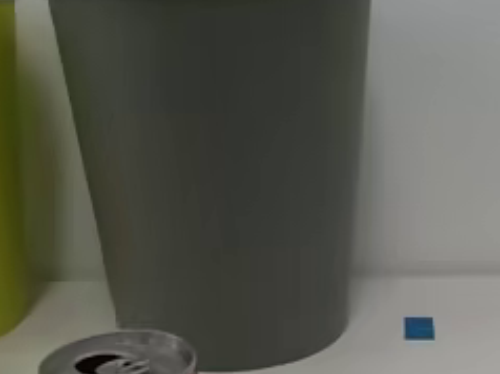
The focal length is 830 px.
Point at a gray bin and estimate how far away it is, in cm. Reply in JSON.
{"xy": [221, 160], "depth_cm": 45.5}
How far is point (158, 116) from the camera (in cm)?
44.9
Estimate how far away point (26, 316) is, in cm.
61.3
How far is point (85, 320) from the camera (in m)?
0.601
